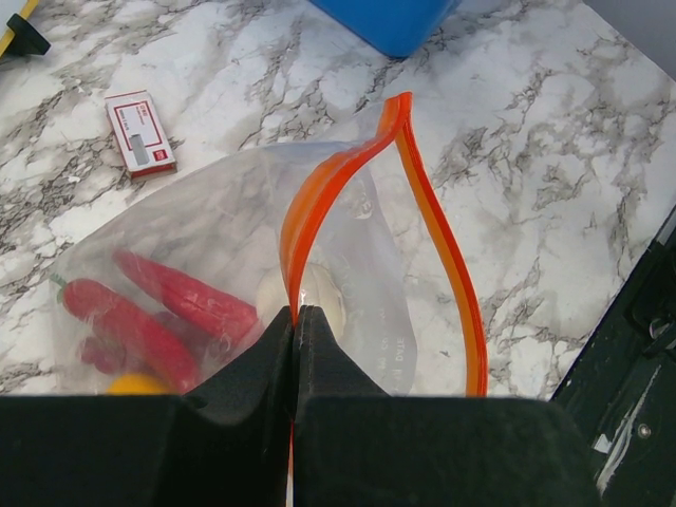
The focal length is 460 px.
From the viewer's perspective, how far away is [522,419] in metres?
0.034

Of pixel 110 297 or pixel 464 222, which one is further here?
pixel 464 222

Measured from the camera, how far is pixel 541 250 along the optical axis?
1.460 ft

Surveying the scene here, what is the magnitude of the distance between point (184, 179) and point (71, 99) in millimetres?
117

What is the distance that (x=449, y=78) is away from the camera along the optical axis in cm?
49.8

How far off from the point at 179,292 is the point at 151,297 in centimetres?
1.9

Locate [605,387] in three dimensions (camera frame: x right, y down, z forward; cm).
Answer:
(23.6, 11.8, 40.8)

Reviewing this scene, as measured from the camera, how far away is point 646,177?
0.522m

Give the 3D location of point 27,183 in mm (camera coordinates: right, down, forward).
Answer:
(-236, -53, 338)

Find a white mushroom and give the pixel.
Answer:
(324, 295)

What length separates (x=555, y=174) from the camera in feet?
1.598

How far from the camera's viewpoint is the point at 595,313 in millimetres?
435

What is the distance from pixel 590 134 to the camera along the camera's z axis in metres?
0.525

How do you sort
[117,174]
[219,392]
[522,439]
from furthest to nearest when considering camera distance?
[117,174] > [219,392] > [522,439]

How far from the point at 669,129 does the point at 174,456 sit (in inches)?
27.22

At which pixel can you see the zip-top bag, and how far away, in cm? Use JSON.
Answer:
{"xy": [218, 231], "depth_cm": 35.9}

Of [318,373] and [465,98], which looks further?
[465,98]

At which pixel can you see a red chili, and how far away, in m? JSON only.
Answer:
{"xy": [186, 295], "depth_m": 0.303}

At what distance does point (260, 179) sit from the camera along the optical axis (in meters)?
0.389

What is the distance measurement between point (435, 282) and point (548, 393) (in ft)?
0.436
